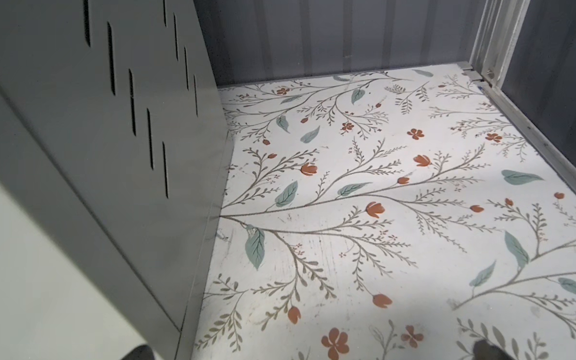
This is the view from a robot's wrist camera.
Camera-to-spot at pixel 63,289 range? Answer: It's roughly 12.4 centimetres from the lens.
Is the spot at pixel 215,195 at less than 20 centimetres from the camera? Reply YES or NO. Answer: NO
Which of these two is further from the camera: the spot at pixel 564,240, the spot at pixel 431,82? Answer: Looks like the spot at pixel 431,82.
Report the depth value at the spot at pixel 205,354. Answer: Estimated at 20.0 centimetres.
